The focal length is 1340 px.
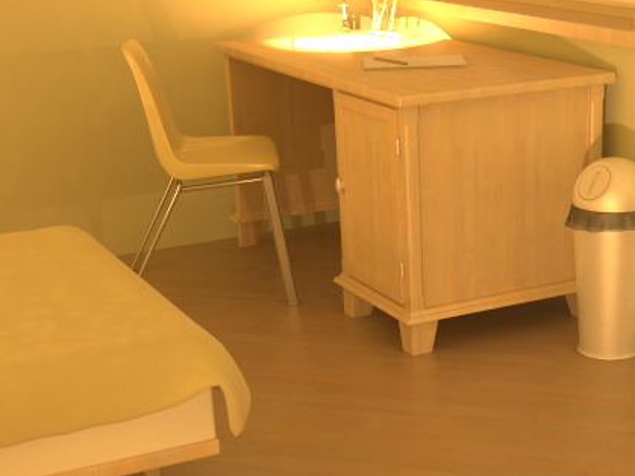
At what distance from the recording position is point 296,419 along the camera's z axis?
3316 millimetres

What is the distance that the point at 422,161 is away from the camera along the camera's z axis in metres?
3.60

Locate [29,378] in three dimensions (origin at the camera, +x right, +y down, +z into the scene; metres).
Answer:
(-0.53, 0.26, 2.52)

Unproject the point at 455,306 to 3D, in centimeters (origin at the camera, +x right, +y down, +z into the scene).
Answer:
(38, 19, 372)

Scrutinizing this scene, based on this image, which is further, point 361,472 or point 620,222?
point 620,222

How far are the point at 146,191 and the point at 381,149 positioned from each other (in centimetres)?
140

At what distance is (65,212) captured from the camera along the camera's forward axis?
476 cm

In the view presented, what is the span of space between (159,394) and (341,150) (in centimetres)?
149

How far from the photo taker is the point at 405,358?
3.69 metres

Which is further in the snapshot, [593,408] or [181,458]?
[593,408]

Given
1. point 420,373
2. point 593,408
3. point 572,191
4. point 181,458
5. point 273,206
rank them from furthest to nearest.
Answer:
point 273,206 > point 572,191 > point 420,373 > point 593,408 > point 181,458

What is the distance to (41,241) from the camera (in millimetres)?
3419

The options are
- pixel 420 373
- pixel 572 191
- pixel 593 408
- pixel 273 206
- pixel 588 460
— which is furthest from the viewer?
pixel 273 206

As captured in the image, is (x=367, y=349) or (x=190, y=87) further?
(x=190, y=87)

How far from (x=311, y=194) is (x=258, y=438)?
1.84 m

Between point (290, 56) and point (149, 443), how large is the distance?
1921 mm

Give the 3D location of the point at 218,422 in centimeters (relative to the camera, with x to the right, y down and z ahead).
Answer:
(-24, 46, 333)

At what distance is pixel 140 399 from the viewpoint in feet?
8.43

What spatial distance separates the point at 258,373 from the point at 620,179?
3.58 feet

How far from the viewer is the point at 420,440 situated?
314 centimetres

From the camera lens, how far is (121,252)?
4.87 metres

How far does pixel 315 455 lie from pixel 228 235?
6.59 feet

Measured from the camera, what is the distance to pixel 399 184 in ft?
11.9
